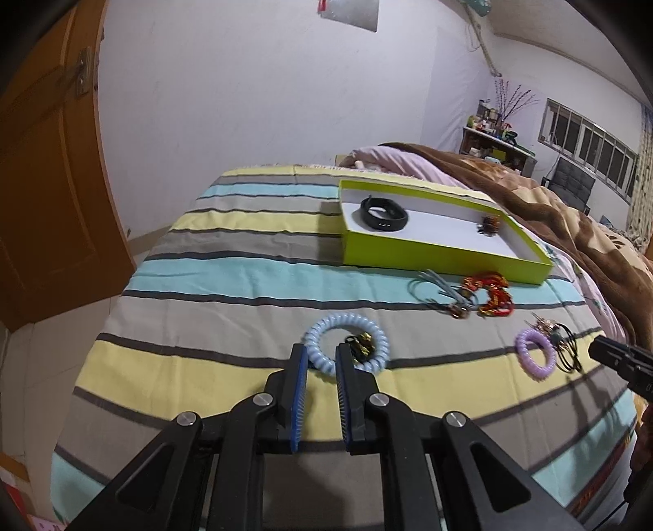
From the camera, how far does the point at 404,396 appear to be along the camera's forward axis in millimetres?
138

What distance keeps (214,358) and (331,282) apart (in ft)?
0.36

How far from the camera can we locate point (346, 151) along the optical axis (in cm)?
139.3

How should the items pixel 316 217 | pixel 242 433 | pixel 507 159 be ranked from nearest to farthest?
pixel 242 433 < pixel 316 217 < pixel 507 159

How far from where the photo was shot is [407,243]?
208 mm

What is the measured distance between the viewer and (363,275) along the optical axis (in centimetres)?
21.8

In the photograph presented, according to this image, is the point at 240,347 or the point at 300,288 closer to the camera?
the point at 240,347

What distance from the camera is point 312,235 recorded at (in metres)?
0.26

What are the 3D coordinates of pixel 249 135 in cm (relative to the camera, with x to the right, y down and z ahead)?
(-36.9, -73.9, 104.5)

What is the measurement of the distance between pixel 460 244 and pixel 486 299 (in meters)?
0.10

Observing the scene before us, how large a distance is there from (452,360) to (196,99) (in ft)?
4.17

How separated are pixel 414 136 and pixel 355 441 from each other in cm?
204.5

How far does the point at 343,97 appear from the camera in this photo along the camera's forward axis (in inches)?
44.78

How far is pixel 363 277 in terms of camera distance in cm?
21.7

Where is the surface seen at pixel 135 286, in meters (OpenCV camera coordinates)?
(-0.172, 0.001, 0.183)

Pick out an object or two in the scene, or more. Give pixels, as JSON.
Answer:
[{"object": "pale blue coil bracelet", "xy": [380, 339]}, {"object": "orange door", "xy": [49, 184]}]

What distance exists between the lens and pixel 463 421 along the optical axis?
62 mm

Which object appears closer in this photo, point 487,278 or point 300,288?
point 300,288
